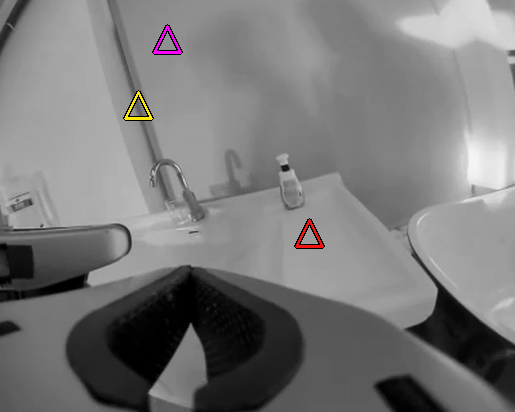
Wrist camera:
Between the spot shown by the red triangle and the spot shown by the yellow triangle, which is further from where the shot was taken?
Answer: the spot shown by the yellow triangle
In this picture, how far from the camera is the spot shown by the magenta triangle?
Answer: about 58.2 centimetres
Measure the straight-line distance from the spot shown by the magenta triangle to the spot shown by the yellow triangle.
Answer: about 32.5 centimetres
